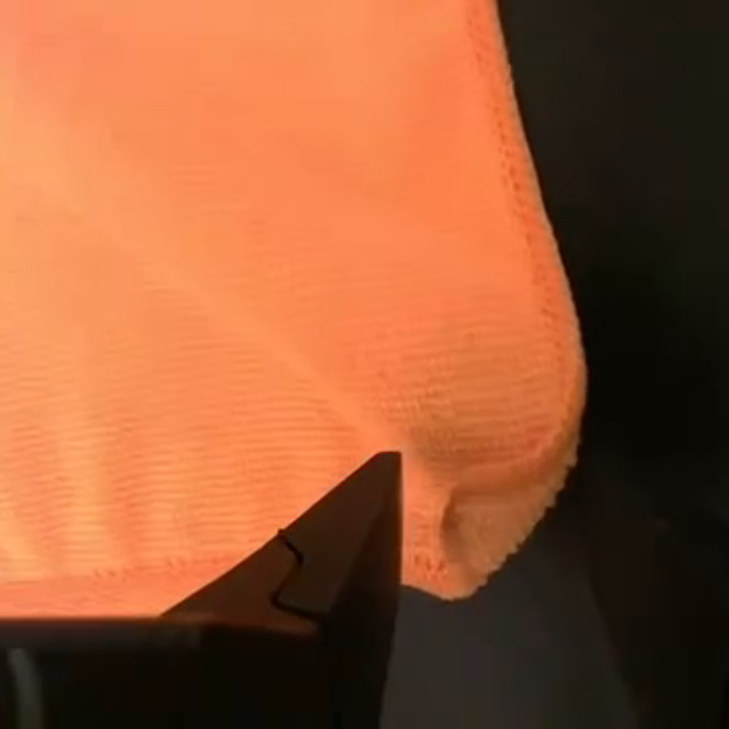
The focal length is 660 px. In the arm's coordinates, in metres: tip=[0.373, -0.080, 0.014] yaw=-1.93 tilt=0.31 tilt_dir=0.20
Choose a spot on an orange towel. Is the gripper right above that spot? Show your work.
Orange towel: pixel (173, 274)
Going straight down, the gripper lands at: (495, 475)
Error right in the image ≈ -0.065 m
Error up in the image ≈ 0.036 m
Image right, in the arm's axes = (cos(yaw), sin(yaw)) = (cos(-1.93), sin(-1.93)) = (-0.352, -0.936)
Image up, in the arm's axes = (-sin(yaw), cos(yaw)) = (0.936, -0.352)
Move = error right * image right + error up * image up = -0.065 * (-0.352, -0.936) + 0.036 * (0.936, -0.352) = (0.057, 0.048) m
New position = tip + move = (0.373, -0.080) + (0.057, 0.048) = (0.430, -0.032) m
Length of the move = sqrt(0.057^2 + 0.048^2) = 0.075 m
Lined up (within 0.02 m)? 0.075 >= 0.02, so no
